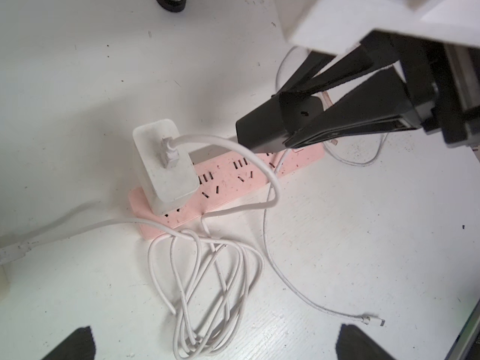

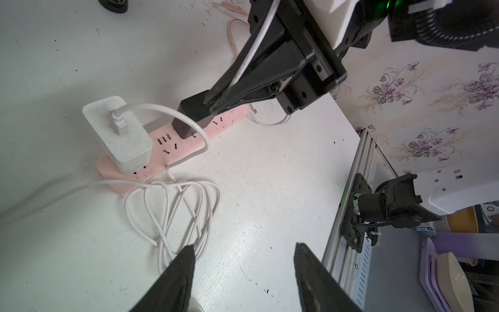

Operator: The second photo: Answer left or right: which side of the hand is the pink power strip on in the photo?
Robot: Left.
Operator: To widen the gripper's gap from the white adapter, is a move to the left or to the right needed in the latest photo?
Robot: Right.
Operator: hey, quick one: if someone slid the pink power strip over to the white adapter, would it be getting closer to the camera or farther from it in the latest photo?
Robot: Closer.
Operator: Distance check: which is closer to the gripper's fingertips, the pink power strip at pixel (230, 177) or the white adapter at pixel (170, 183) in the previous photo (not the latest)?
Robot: The white adapter.
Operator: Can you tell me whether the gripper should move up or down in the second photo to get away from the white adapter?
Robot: Down.
